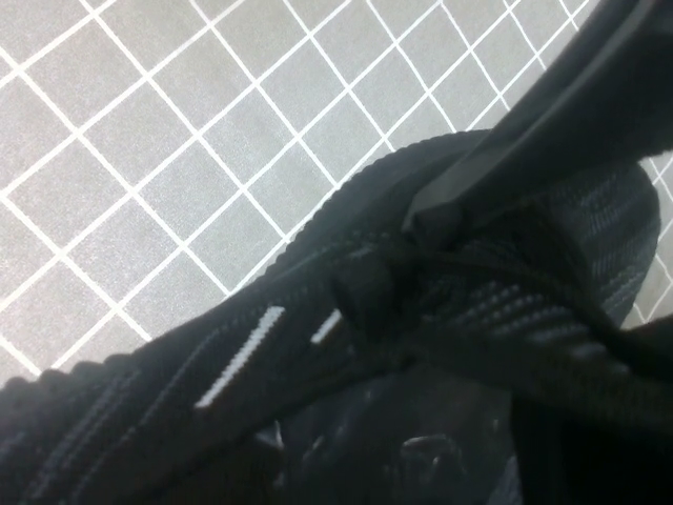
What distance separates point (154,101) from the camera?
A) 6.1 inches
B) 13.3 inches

B) 13.3 inches

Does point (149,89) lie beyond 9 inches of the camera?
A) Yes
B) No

A) Yes

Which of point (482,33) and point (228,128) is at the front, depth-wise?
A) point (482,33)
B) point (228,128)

B) point (228,128)

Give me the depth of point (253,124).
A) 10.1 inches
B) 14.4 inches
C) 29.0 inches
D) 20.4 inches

B) 14.4 inches

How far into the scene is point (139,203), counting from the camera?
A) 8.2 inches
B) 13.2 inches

B) 13.2 inches

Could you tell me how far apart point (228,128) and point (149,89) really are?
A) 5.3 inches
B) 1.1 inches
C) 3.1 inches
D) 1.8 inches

D) 1.8 inches

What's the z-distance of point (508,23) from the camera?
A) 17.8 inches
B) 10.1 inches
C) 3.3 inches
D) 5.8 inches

A) 17.8 inches

